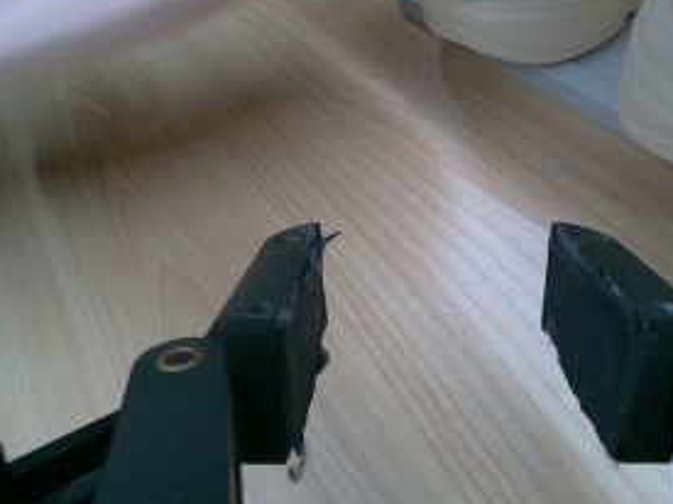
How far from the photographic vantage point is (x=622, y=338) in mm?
70

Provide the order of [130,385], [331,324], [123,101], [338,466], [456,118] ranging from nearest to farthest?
[130,385] → [338,466] → [331,324] → [456,118] → [123,101]

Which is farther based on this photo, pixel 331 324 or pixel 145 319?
pixel 145 319

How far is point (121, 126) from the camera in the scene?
30.6cm

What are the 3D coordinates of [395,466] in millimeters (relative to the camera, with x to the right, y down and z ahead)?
(19, 67, 167)

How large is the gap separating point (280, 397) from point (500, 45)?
0.17 meters

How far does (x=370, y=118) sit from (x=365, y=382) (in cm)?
11.9

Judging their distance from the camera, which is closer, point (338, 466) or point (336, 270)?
point (338, 466)

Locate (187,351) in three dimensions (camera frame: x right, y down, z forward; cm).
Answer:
(-1.9, 1.3, 7.3)

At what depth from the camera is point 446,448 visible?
0.16 meters

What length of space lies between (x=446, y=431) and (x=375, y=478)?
1.04 inches

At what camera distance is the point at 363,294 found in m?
0.20

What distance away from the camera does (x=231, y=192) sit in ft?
0.82

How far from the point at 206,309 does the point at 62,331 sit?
74 millimetres

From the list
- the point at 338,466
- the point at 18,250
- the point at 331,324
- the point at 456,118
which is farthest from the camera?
the point at 18,250

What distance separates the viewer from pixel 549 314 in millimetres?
96

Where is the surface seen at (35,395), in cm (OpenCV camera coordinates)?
(-12.5, 6.0, 23.8)

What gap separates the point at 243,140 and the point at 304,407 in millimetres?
200

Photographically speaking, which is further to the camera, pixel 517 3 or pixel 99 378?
pixel 99 378

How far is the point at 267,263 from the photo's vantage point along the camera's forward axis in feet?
0.29

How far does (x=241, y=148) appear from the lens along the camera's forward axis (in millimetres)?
261

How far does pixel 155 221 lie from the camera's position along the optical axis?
0.26 metres

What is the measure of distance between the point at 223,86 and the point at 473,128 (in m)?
0.14
